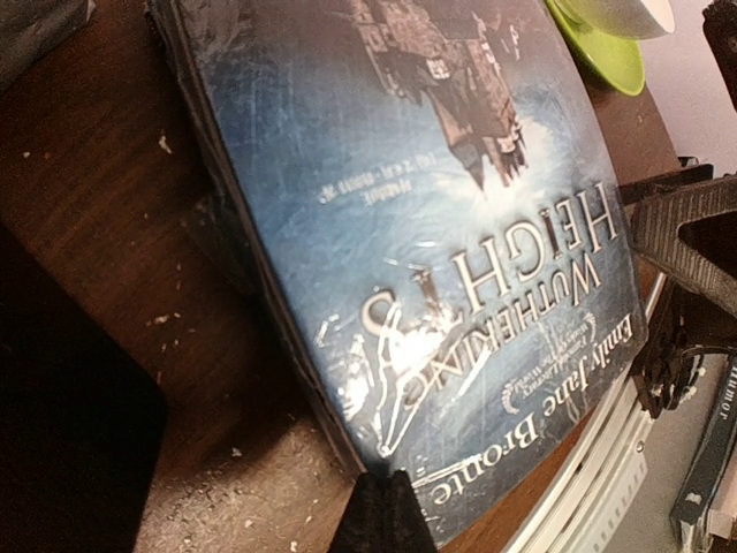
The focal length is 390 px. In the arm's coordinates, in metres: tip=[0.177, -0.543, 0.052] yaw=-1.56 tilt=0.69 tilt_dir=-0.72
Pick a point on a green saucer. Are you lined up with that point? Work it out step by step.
Green saucer: at (613, 57)
Going straight down, the gripper lands at: (325, 444)
Error right in the image ≈ 0.226 m
Error up in the image ≈ 0.250 m
Image right, in the arm's axes = (cos(yaw), sin(yaw)) = (cos(-1.56), sin(-1.56)) = (0.011, -1.000)
Image up, in the arm's axes = (-sin(yaw), cos(yaw)) = (1.000, 0.011)
Move = error right × image right + error up × image up = 0.226 × (0.011, -1.000) + 0.250 × (1.000, 0.011) = (0.252, -0.223) m
New position = tip + move = (0.177, -0.543) + (0.252, -0.223) = (0.429, -0.766) m
Length of the move = √(0.252² + (-0.223)²) = 0.337 m
Lined up (within 0.02 m)? 0.337 ≥ 0.02, so no
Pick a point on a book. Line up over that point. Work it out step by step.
Book: at (405, 150)
Going straight down, the gripper lands at: (325, 444)
Error right in the image ≈ 0.002 m
Error up in the image ≈ 0.087 m
Image right, in the arm's axes = (cos(yaw), sin(yaw)) = (cos(-1.56), sin(-1.56)) = (0.011, -1.000)
Image up, in the arm's axes = (-sin(yaw), cos(yaw)) = (1.000, 0.011)
Move = error right × image right + error up × image up = 0.002 × (0.011, -1.000) + 0.087 × (1.000, 0.011) = (0.087, -0.001) m
New position = tip + move = (0.177, -0.543) + (0.087, -0.001) = (0.264, -0.544) m
Length of the move = √(0.087² + (-0.001)²) = 0.087 m
Lined up before the move (within 0.02 m)? 0.087 ≥ 0.02, so no
